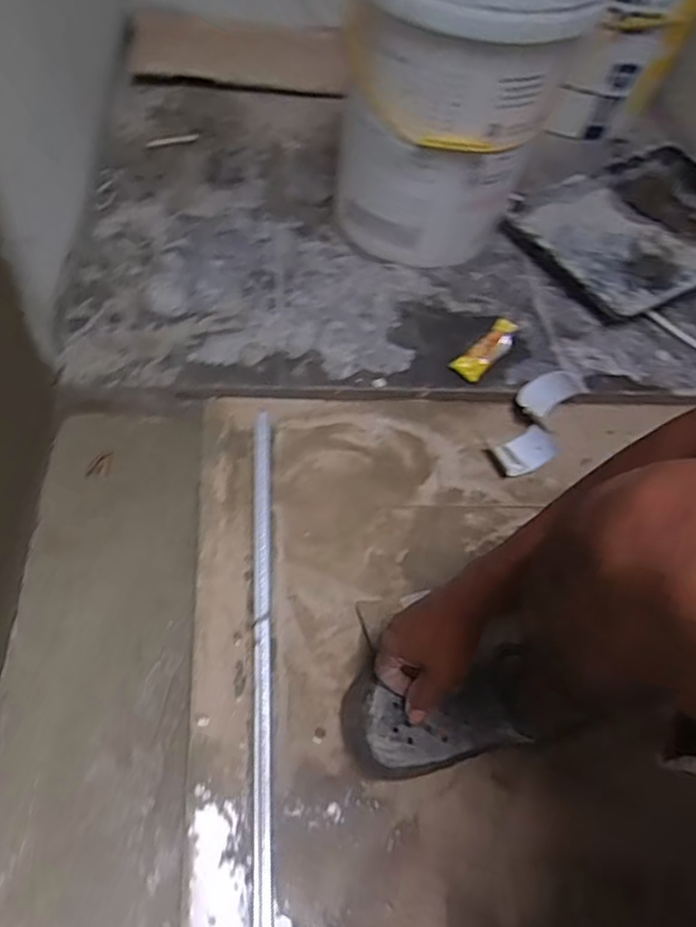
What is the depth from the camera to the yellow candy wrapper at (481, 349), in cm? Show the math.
Edges: (459, 377), (514, 323)
Physical size across the line of sight ≈ 11.0 cm
Size in pixels = sqrt((514 - 459)^2 + (377 - 323)^2) = 77 px
Focal length ≈ 610 px
Depth = focal length * physical size / size in pixels = 610 * 11.0 / 77 = 87.1 cm
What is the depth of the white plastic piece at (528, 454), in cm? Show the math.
Edges: (500, 468), (552, 436)
Physical size across the line of sight ≈ 8.1 cm
Size in pixels = sqrt((552 - 500)^2 + (468 - 436)^2) = 61 px
Depth = focal length * physical size / size in pixels = 610 * 8.1 / 61 = 81.0 cm
